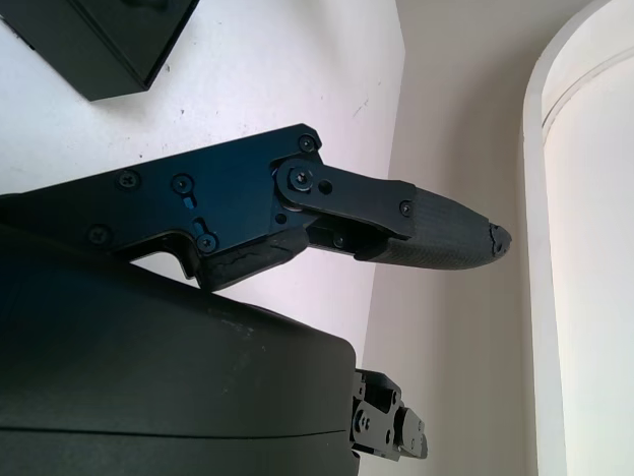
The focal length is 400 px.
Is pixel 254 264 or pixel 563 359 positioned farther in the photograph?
pixel 563 359

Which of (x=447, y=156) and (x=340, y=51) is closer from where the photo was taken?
(x=340, y=51)

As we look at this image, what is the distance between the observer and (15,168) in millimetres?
161

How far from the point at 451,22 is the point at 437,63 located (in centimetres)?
11.0

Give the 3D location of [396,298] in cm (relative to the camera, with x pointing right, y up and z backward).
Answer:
(14.5, -11.0, -72.0)

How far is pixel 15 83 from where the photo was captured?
0.16 m

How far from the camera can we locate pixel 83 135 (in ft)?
0.61

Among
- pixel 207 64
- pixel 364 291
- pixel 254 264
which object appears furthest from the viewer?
pixel 364 291

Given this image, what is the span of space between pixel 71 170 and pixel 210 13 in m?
0.15

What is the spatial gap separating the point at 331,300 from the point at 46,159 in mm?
357

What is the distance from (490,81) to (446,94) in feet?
0.29

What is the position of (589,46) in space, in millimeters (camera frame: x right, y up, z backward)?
(542, 381, -775)

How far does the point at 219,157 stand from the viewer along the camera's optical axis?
84 millimetres

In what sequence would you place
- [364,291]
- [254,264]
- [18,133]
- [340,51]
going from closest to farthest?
[254,264] → [18,133] → [340,51] → [364,291]

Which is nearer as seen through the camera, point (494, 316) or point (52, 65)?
point (52, 65)

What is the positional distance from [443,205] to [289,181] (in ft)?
0.14

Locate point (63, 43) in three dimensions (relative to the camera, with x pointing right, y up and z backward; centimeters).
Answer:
(-9.9, 7.6, -15.9)

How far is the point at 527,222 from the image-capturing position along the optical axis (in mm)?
647

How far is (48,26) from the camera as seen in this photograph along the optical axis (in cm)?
15.4

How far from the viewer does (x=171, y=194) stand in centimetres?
7.9

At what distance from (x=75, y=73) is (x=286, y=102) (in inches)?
8.12

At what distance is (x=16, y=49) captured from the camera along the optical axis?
162 millimetres

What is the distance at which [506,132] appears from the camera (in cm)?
77.6
